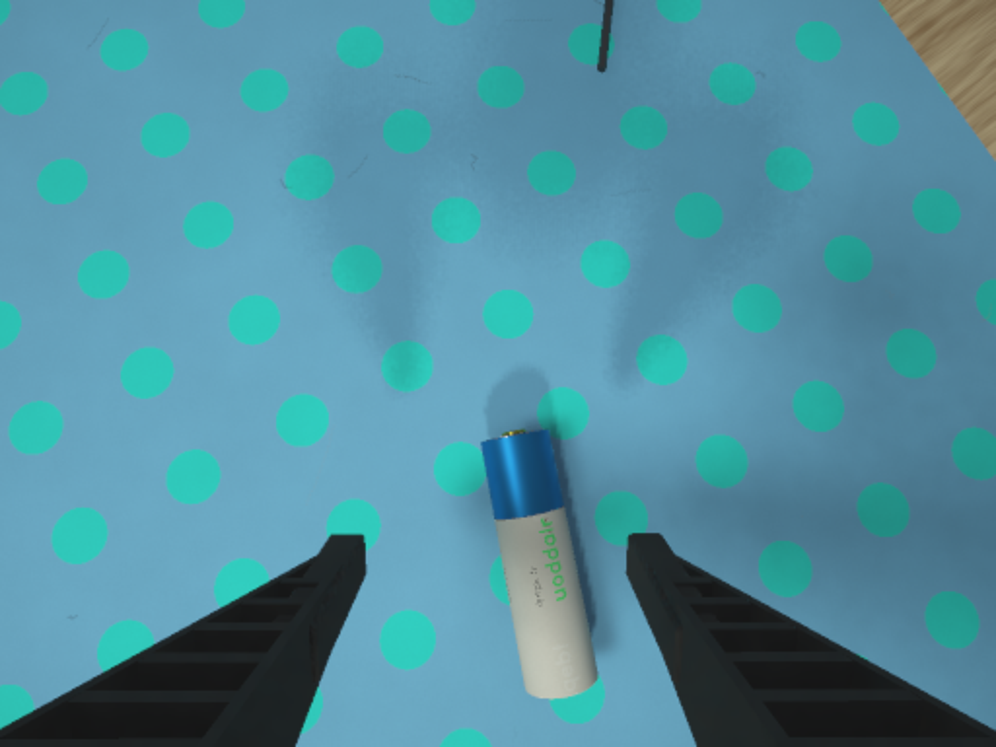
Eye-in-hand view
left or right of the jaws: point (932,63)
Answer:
Right
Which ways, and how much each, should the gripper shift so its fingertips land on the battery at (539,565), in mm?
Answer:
12 millimeters right, 15 millimeters down, 22 millimeters forward
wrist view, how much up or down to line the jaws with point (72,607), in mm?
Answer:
36 millimeters down
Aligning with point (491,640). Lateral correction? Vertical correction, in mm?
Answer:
2 millimeters left, 47 millimeters down
